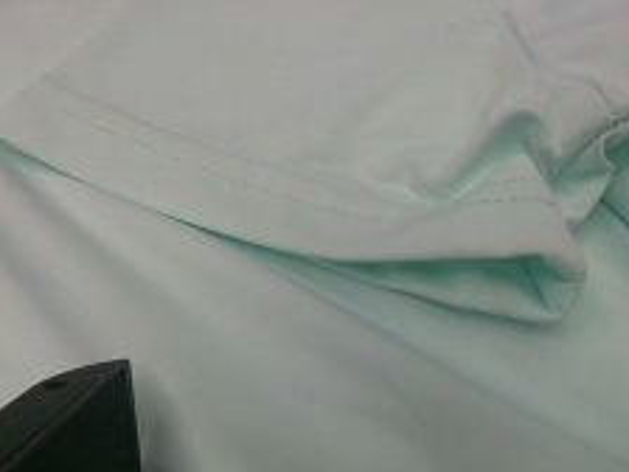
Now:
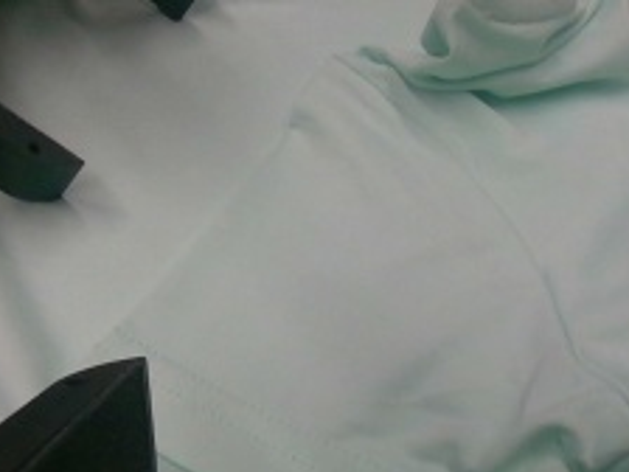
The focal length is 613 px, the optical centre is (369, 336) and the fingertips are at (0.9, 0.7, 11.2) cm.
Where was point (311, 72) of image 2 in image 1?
out of view
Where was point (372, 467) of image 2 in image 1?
[329, 188]
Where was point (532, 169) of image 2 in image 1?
out of view
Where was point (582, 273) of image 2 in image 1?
[546, 7]
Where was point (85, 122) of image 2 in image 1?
out of view
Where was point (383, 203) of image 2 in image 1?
out of view
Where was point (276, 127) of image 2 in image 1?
out of view
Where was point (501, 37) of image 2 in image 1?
out of view
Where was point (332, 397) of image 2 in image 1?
[286, 129]
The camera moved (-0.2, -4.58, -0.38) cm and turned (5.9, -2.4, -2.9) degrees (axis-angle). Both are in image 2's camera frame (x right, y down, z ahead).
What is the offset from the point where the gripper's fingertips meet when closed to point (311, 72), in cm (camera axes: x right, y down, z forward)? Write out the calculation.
In image 1: out of view, so can't triangulate
Depth ≈ 20.4 cm
Right of the camera = (x − centre x) × depth ÷ focal length = (311 − 369) × 20.4 ÷ 613 = -1.9 cm
Down from the camera = (y − centre y) × depth ÷ focal length = (72 − 336) × 20.4 ÷ 613 = -8.8 cm
Offset = (right, down, depth) − fingertips = (-1.9, -8.8, 20.4) − (0.9, 0.7, 11.2) = (-2.8, -9.5, 9.2) cm
Would the fingertips close on that exact spot? no
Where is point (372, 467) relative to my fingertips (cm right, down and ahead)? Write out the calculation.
In image 1: (329, 188)
Lens distortion: small
Corrected for the turn = (329, 188) rotated by (-5.9, 2.4, 2.9) degrees = (361, 252)
Parallax in y = 252 − 467 = -215 px
Pixels from centre = 252 − 336 = -84 px
Depth = (focal length × move down − pixels from centre × move ahead) ÷ parallax = (613 × (-4.58) − (-84) × (-0.38)) ÷ (-215) = (-2807.54 − 31.92) ÷ (-215) = -2839.46 ÷ (-215) = 13.2 cm
Right of the camera = (x − centre x) × depth ÷ focal length = (372 − 369) × 13.2 ÷ 613 = 0.1 cm
Down from the camera = (y − centre y) × depth ÷ focal length = (467 − 336) × 13.2 ÷ 613 = 2.8 cm
Offset = (right, down, depth) − fingertips = (0.1, 2.8, 13.2) − (0.9, 0.7, 11.2) = (-0.8, 2.1, 2.0) cm
Would the fingertips close on that exact spot? no
